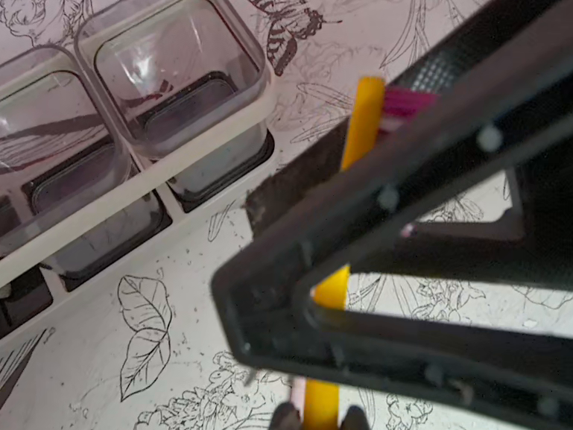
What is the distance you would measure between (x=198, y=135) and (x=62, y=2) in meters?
0.218

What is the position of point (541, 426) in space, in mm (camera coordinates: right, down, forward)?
(35, 27, 71)

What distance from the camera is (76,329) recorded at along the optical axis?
1.053 ft

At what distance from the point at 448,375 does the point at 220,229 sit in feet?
0.874

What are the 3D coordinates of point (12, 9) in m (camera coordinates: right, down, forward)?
(-0.205, -0.147, 0.379)

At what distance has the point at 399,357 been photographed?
77mm

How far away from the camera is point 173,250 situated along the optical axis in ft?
1.084

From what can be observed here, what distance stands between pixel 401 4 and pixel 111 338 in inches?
11.86

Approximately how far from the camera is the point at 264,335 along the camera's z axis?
3.16 inches

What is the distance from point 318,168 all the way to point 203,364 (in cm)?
23.2

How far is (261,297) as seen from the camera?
7.8 cm

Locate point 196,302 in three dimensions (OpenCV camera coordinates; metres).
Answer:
(-0.054, 0.048, 0.322)

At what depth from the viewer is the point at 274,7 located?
37.6cm

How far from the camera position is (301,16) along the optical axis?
0.373 m

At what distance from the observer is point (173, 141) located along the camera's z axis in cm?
24.1

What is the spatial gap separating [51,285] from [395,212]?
0.939 feet

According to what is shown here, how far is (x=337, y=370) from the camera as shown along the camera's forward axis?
0.258 ft
